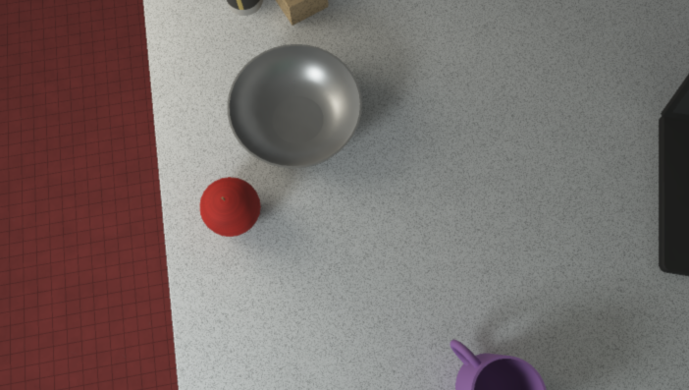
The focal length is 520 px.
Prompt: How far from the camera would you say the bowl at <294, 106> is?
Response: Approximately 0.757 m.

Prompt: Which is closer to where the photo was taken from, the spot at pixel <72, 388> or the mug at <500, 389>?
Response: The mug at <500, 389> sits closer.

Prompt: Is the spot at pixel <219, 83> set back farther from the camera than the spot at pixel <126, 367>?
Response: No.

